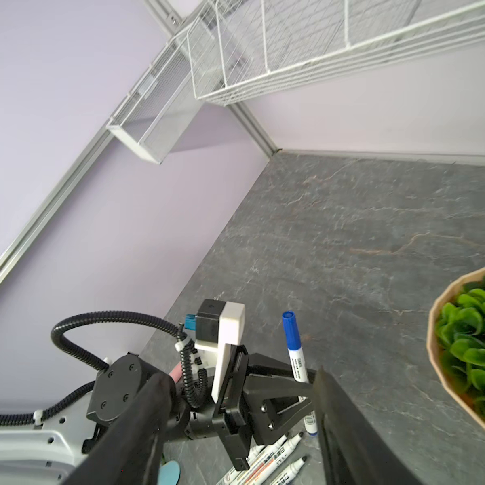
How far from the tips of my gripper is the blue cap located at 289,317? Spell it out. Answer: one hundred seventy-six millimetres
